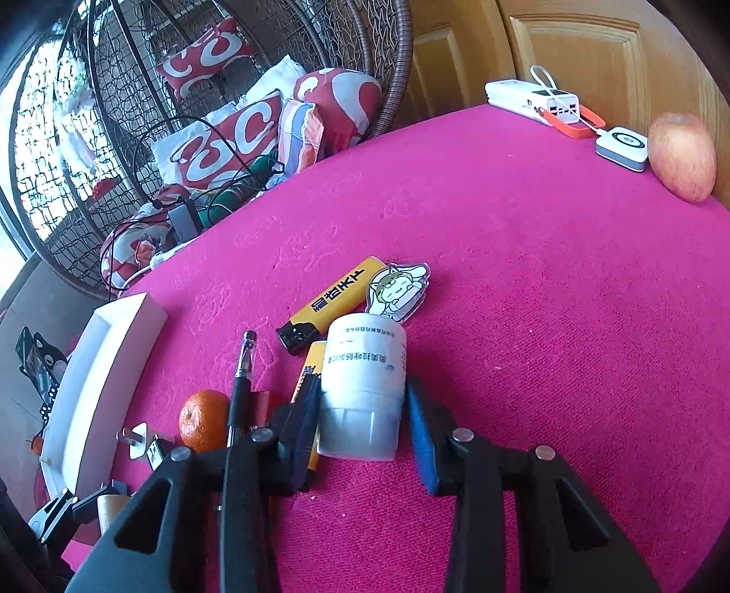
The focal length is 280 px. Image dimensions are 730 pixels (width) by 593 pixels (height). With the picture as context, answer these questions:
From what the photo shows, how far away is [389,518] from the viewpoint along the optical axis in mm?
94

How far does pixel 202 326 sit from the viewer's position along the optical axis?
22.7 cm

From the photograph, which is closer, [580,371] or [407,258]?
[580,371]

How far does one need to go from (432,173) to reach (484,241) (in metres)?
0.114

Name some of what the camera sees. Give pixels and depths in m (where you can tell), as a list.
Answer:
- power bank [529,100]: 0.238 m
- white bottle [365,365]: 0.105 m
- apple [682,155]

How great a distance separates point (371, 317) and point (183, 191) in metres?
0.799

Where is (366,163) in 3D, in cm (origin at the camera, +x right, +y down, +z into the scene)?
(0.5, -17.0, 30.1)

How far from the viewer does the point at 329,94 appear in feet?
1.019

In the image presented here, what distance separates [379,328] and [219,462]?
0.079 metres

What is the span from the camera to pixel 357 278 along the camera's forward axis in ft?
0.557

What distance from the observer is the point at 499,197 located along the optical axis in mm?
186

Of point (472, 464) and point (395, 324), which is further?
point (395, 324)

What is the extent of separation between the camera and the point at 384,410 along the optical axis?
0.326ft

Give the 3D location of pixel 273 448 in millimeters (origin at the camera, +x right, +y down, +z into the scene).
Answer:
(-26, 42, 73)

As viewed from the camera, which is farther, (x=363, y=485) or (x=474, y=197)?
(x=474, y=197)

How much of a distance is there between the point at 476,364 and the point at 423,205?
5.54 inches

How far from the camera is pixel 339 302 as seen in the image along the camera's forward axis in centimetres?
16.5

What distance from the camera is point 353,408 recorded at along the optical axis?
9.8 cm
